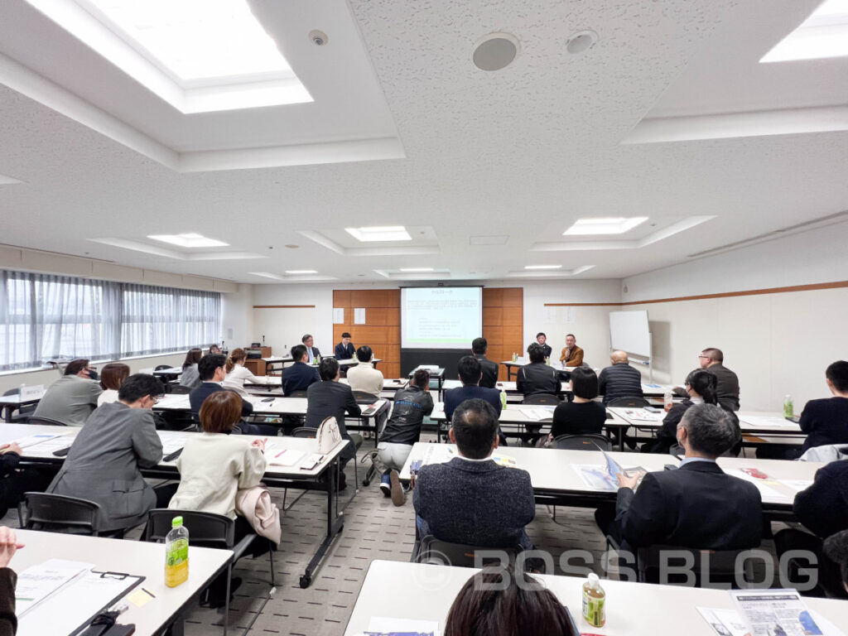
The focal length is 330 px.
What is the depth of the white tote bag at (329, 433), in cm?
242.0
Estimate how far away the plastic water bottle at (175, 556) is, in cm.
117.6
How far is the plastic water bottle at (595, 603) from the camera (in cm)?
101.2
